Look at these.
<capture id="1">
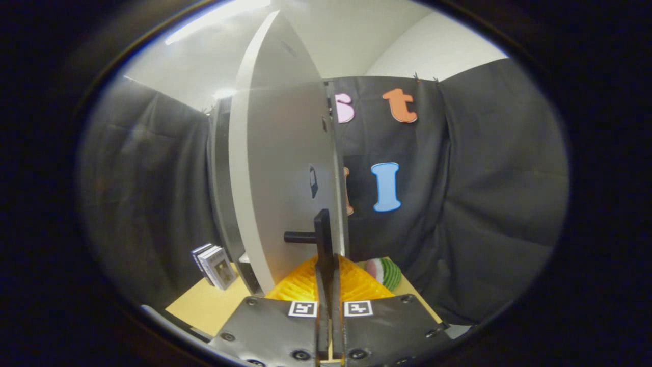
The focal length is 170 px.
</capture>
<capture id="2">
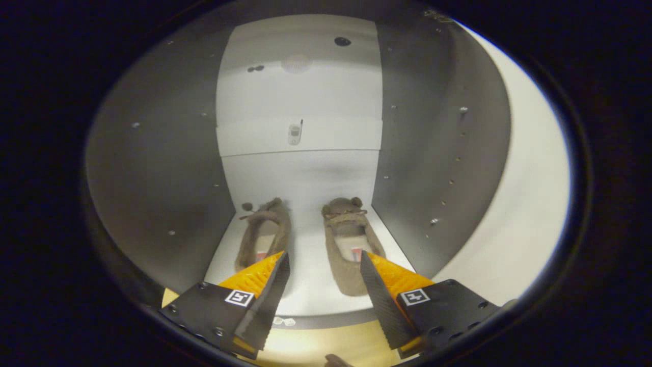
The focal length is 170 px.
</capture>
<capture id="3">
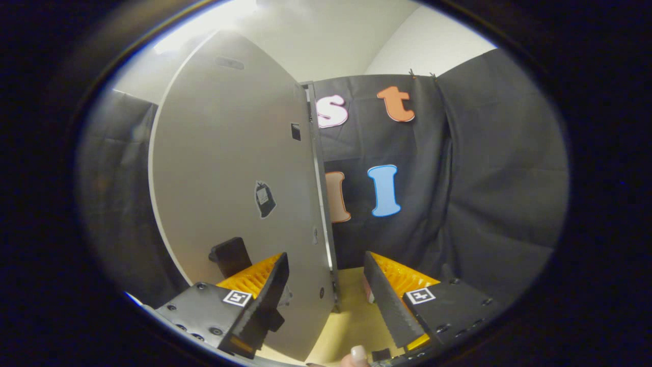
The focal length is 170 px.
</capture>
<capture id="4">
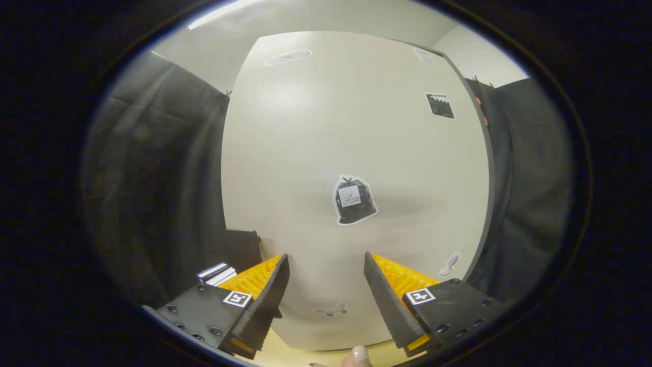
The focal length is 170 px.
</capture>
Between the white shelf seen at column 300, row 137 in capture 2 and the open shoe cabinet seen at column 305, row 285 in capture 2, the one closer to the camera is the open shoe cabinet.
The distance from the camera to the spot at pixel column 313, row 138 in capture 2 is 32 cm.
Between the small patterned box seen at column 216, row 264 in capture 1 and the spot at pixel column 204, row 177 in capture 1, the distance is 69 cm.
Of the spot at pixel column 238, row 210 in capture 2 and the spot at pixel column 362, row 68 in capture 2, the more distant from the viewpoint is the spot at pixel column 238, row 210 in capture 2.
